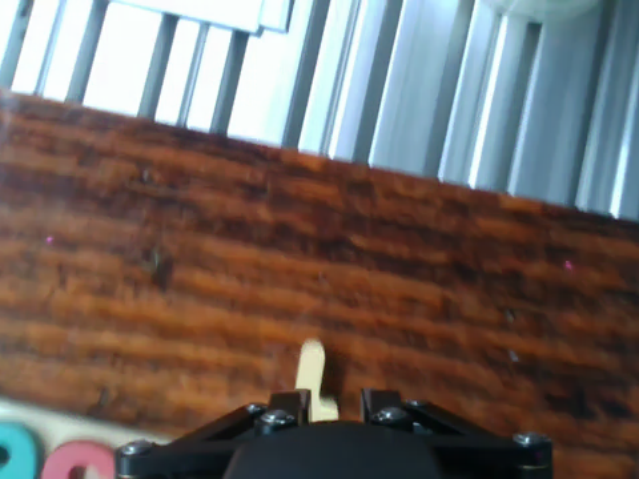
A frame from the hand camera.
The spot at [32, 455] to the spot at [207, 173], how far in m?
0.161 m.
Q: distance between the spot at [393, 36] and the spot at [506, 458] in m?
0.265 m.
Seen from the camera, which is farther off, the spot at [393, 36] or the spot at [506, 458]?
The spot at [393, 36].
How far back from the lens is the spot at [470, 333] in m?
0.316 m.
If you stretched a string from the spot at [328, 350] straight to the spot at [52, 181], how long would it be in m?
0.171 m.
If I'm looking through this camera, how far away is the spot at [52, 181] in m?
0.326 m.
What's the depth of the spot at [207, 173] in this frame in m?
0.325 m.
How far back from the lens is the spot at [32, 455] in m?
0.296 m.
